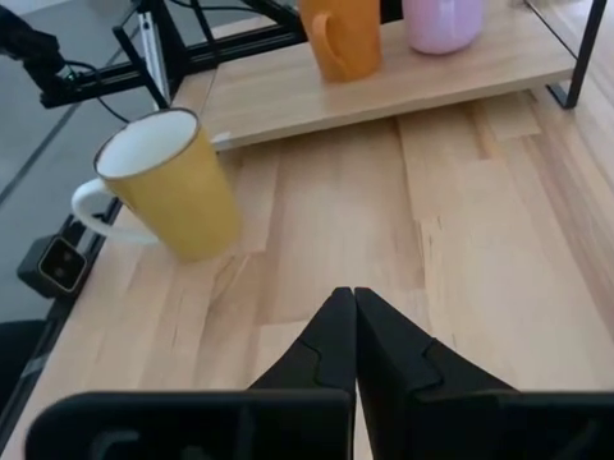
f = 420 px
Would you say point 65,380 lies more than 80 centimeters from where the camera is?
no

Would you say point 163,119 lies more than 80 centimeters from where the camera is?
no

Would you say point 223,336 lies more than 80 centimeters from where the camera is?
no

Would you say point 261,90 lies more than 100 centimeters from where the camera is?
no

Would you say point 454,207 lies more than 70 centimeters from where the camera is?
no

Would you say point 9,258 lies more than 390 centimeters from where the camera is?
no

If you measured straight from point 163,119 to point 261,90 with a ruler, what would you get, in centimetres?
around 17.1 centimeters

